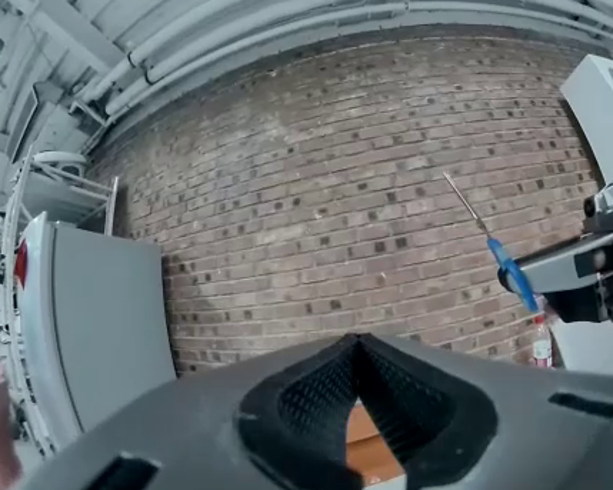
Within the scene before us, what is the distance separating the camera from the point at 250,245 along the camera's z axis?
2.986ft

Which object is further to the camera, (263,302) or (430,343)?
(263,302)

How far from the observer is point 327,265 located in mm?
798

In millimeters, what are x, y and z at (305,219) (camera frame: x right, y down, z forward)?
(-7, -100, 845)

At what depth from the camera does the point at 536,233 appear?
21.37 inches

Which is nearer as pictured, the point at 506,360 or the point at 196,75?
the point at 506,360

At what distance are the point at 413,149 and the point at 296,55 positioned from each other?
89.7 centimetres

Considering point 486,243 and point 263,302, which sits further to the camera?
point 263,302

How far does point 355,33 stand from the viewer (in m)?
0.893

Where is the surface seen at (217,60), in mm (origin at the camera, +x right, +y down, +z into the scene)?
(-633, -1164, 1119)

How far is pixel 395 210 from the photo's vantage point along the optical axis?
73.7 centimetres

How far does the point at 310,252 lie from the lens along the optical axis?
82.4 centimetres

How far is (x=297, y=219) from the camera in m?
0.855

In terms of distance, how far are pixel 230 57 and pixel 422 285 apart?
1658 millimetres

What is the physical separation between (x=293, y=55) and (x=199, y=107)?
0.641 metres

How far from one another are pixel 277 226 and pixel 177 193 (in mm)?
644

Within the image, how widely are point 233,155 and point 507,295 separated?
1.326 meters

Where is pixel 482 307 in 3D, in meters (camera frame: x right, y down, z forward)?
(0.615, 0.241, 0.601)

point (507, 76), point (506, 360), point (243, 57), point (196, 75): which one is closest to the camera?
point (506, 360)

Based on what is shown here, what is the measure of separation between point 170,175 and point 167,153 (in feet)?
0.560

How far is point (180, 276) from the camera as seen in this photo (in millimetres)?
1022

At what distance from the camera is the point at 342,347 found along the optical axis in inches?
3.80

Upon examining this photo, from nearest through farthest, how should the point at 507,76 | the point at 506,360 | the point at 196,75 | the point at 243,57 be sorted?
the point at 506,360
the point at 507,76
the point at 243,57
the point at 196,75
